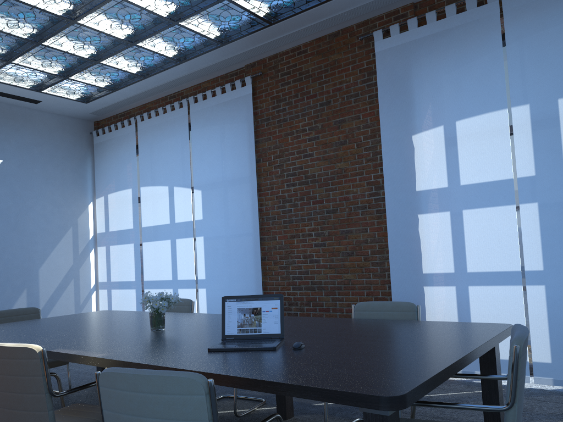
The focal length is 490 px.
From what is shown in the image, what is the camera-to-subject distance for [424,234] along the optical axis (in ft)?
16.7

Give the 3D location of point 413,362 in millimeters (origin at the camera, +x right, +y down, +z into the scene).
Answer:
(591, 591, 2179)

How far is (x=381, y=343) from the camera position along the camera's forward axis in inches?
105

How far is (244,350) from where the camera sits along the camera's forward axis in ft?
8.78

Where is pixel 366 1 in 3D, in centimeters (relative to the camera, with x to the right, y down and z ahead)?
(91, -245, 521)

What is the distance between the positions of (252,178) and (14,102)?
4.22m

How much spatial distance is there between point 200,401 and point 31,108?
785cm

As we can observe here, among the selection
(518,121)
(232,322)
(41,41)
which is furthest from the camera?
(41,41)

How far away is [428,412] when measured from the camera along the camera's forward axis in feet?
12.9

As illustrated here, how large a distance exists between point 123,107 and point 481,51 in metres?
5.81

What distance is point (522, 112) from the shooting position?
14.9ft

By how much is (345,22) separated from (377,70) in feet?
2.44

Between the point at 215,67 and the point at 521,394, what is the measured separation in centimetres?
587

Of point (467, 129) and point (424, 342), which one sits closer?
point (424, 342)

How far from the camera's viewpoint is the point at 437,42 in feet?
16.5

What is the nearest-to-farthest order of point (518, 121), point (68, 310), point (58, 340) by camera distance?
point (58, 340), point (518, 121), point (68, 310)

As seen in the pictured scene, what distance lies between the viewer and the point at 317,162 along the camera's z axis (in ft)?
19.7

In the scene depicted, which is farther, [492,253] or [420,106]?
[420,106]

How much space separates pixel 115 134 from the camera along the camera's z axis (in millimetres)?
8418

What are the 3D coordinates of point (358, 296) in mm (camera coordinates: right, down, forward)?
(888, 771, 5641)

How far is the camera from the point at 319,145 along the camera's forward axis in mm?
5985

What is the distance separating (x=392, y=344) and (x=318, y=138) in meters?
3.79

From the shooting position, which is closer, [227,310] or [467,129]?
[227,310]
